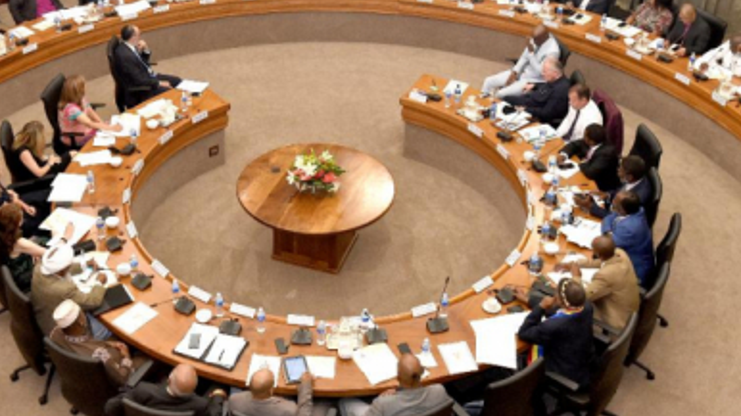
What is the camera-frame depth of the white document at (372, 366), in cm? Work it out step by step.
Opposite edges: (366, 345), (390, 380)
True size across the view ≈ 27.4 cm
Size in pixels = √((390 - 366)² + (380 - 345)²) = 42 px
Focal length ≈ 870 px
Depth = focal length × true size / size in pixels = 870 × 27.4 / 42 = 567.6 cm
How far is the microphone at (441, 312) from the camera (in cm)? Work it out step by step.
Opposite edges: (446, 276), (445, 332)
True size across the view ≈ 37.8 cm
Size in pixels = √((446 - 445)² + (332 - 276)²) = 56 px
Depth = focal length × true size / size in pixels = 870 × 37.8 / 56 = 587.2 cm
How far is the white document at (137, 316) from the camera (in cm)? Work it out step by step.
Opposite edges: (119, 329), (150, 306)
True size across the view ≈ 27.2 cm
Size in pixels = √((150 - 119)² + (329 - 306)²) = 39 px
Depth = focal length × true size / size in pixels = 870 × 27.2 / 39 = 606.8 cm
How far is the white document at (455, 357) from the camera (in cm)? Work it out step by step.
Opposite edges: (451, 342), (464, 373)
True size across the view ≈ 22.0 cm
Size in pixels = √((464 - 451)² + (373 - 342)²) = 34 px
Depth = focal length × true size / size in pixels = 870 × 22.0 / 34 = 562.9 cm
